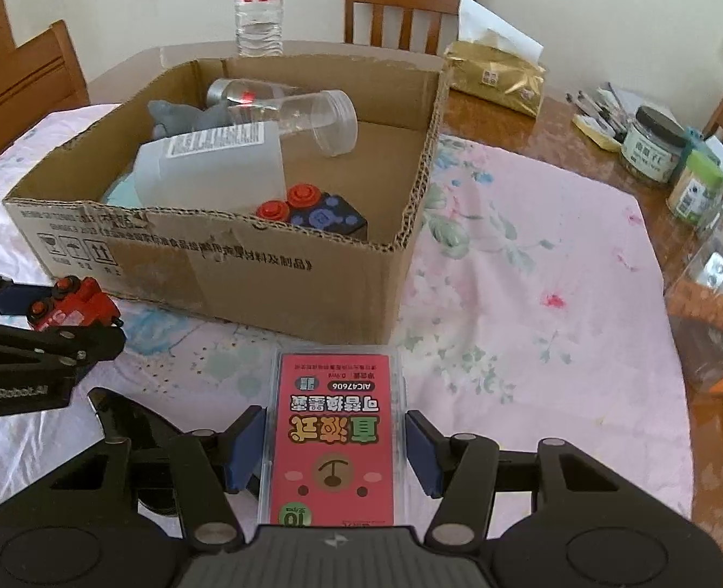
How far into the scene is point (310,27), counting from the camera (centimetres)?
108.8 centimetres
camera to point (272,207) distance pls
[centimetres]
21.0 centimetres
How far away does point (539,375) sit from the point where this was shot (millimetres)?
207 millimetres
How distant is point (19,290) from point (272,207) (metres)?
0.150 metres
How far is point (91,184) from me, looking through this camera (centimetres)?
25.2 centimetres
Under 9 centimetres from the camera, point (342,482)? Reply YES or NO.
NO
